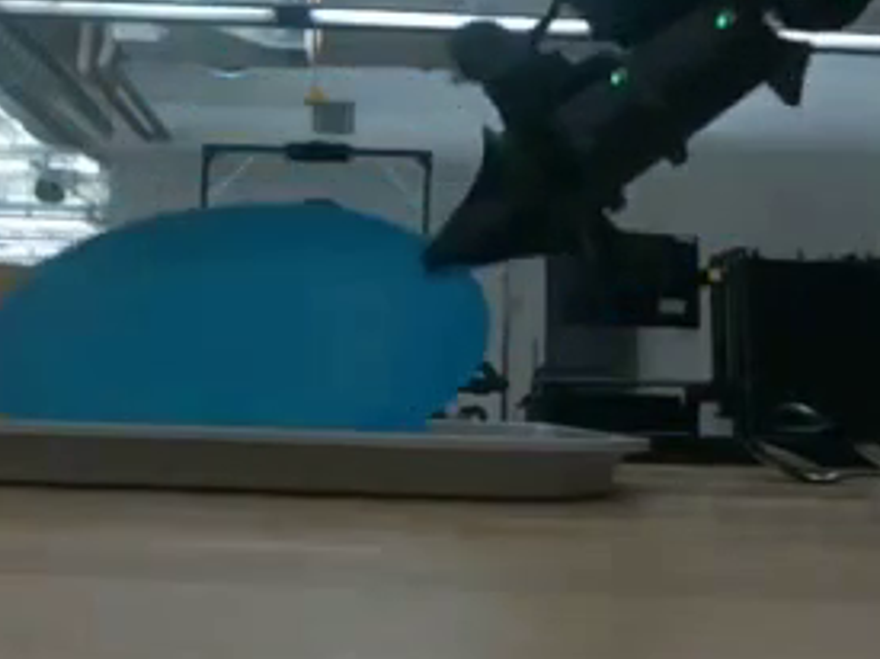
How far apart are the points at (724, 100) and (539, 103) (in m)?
0.11
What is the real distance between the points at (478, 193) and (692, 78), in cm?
12.4
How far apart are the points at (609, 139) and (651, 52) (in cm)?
5.0
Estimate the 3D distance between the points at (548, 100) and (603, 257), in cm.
14.2
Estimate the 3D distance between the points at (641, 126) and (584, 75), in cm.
5.0
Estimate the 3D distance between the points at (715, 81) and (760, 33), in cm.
3.2
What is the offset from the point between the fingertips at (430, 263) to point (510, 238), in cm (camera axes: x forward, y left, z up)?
-1.2, -4.3, 1.3
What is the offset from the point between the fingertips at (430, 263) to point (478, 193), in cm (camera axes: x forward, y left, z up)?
-0.9, -2.6, 3.8
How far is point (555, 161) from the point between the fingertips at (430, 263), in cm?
9.0
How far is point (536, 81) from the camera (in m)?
0.49
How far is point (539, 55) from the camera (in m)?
0.57
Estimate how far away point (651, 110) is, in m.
0.53
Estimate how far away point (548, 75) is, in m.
0.57
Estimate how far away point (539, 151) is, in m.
0.53
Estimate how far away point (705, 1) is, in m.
0.54
